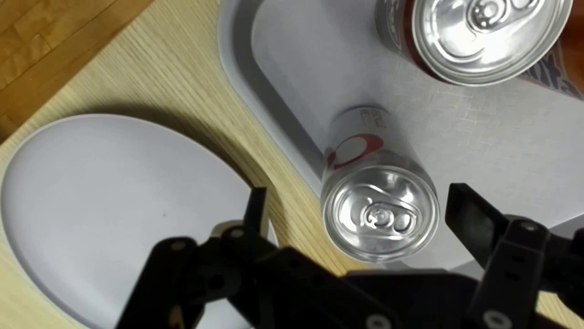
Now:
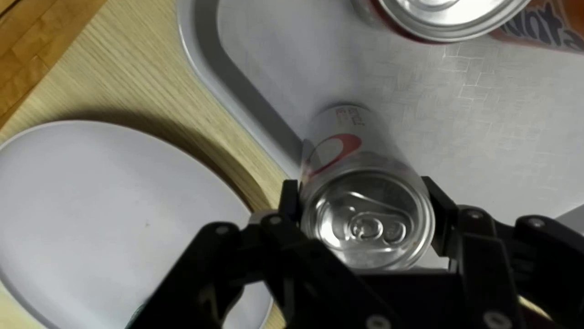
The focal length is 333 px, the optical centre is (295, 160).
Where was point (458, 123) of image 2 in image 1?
[461, 142]
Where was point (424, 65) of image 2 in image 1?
[436, 89]
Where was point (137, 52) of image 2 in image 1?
[172, 55]
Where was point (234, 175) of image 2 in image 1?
[252, 174]
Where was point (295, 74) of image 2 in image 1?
[318, 87]
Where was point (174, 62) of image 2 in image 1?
[206, 67]
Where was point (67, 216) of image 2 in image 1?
[88, 201]
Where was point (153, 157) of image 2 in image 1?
[178, 153]
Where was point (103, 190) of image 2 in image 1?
[126, 179]
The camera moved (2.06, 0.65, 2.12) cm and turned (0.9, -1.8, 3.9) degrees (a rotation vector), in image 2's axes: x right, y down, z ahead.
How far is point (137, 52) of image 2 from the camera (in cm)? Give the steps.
Match in image 1: (172, 55)
Lens distortion: small
Corrected for the turn = (172, 55) rotated by (-0.9, 1.8, -3.9) degrees = (178, 70)
Parallax in x = 178 - 137 = 41 px
Pixels from centre = 178 - 295 = -117 px
Depth = (focal length * move right - pixels from centre * move ahead) / parallax = (333 * 2.06 - (-117) * 2.12) / 41 = (685.98 - (-248.04)) / 41 = 934.02 / 41 = 22.8 cm
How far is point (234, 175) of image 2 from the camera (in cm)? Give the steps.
Match in image 1: (252, 174)
Lens distortion: small
Corrected for the turn = (252, 174) rotated by (-0.9, 1.8, -3.9) degrees = (264, 182)
Parallax in x = 264 - 234 = 30 px
Pixels from centre = 264 - 295 = -31 px
Depth = (focal length * move right - pixels from centre * move ahead) / parallax = (333 * 2.06 - (-31) * 2.12) / 30 = (685.98 - (-65.72)) / 30 = 751.7 / 30 = 25.1 cm
